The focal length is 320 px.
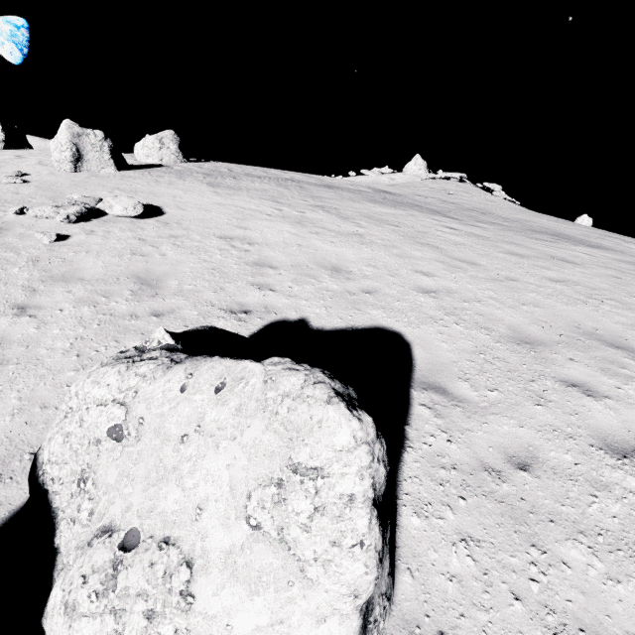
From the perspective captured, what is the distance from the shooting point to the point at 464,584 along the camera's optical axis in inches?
104

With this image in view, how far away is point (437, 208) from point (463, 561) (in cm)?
1723

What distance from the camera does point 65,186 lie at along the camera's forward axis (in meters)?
13.5

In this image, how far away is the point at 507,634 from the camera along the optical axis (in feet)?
7.88

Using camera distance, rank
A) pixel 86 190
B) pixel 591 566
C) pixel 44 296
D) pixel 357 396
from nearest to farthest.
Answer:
pixel 357 396 < pixel 591 566 < pixel 44 296 < pixel 86 190

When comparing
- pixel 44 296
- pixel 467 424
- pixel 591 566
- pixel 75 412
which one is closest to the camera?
pixel 75 412

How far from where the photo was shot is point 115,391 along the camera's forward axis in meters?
2.13

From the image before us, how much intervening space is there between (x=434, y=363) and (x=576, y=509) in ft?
7.52

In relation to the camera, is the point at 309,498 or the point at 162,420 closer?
the point at 309,498

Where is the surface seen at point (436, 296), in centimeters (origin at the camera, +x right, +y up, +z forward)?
(262, 47, 703)

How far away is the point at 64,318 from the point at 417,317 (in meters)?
6.30

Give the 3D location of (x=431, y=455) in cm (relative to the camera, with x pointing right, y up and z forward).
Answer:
(130, -158, 362)

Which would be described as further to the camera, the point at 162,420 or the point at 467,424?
the point at 467,424

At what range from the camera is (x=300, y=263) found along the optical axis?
8.08 meters

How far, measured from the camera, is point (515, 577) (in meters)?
2.70

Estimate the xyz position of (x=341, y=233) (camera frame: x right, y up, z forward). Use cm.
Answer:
(81, 279, 1055)

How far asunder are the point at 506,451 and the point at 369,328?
273cm

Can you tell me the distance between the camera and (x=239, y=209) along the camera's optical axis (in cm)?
1216

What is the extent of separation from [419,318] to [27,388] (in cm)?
613

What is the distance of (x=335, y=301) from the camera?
6504mm

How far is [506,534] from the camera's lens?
9.78ft

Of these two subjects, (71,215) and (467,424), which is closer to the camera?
(467,424)

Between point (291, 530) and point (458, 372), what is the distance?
4.01 meters
